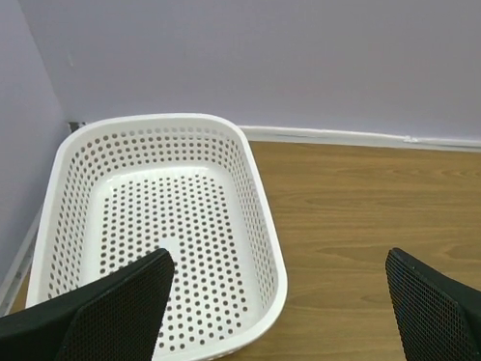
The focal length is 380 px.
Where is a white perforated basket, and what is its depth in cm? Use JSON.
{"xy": [143, 183], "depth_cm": 55.8}
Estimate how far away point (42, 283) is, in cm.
36.8
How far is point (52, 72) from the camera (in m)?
0.593
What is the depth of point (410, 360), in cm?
12.0
